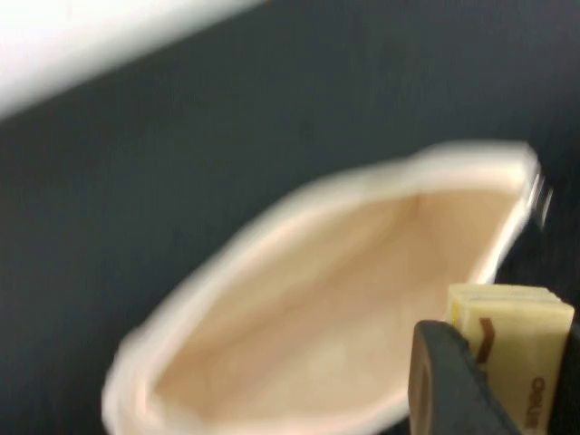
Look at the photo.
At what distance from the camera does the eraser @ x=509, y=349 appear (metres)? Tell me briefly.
Depth: 0.103 m.

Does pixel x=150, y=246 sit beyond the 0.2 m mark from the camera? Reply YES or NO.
YES

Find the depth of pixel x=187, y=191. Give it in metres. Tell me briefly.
Approximately 0.359 m.

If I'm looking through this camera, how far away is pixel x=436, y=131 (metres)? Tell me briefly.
0.385 m or so.

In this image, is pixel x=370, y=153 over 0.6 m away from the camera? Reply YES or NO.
NO

